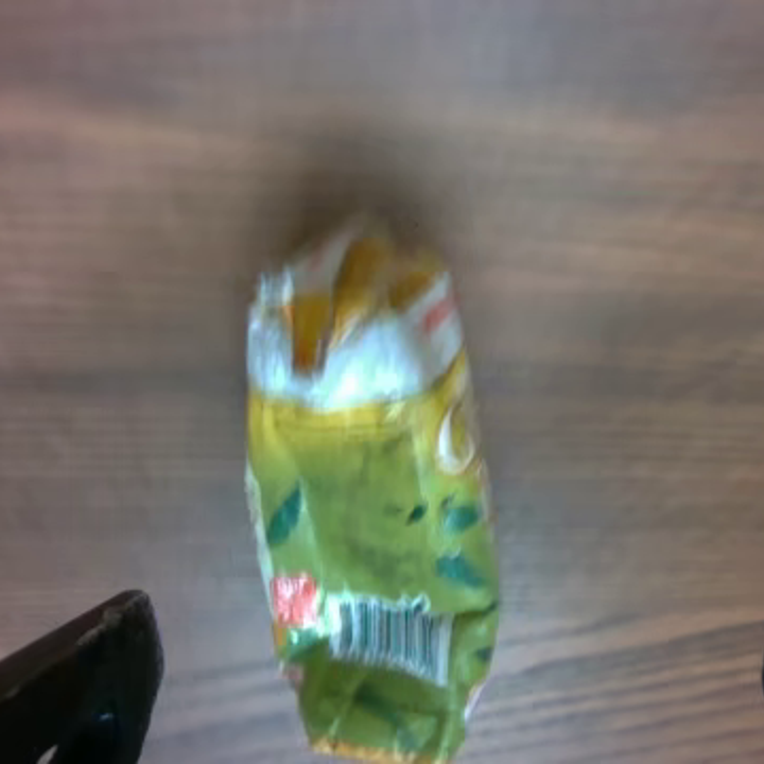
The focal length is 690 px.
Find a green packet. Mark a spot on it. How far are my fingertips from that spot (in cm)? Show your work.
Where the fingertips would meet: pixel (456, 632), depth ≈ 9.5 cm
Green packet: pixel (368, 476), depth ≈ 15.4 cm
Forward = object depth − fingertip depth = 15.4 − 9.5 = 5.9 cm
Right of the fingertips ≈ -2.0 cm
Down from the fingertips ≈ -1.3 cm
Total distance = √(forward² + right² + down²) = √(5.9² + (-2.0)² + (-1.3)²) = 6.4 cm
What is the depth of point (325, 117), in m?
0.183
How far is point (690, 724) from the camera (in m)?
0.248
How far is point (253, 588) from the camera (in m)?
0.217
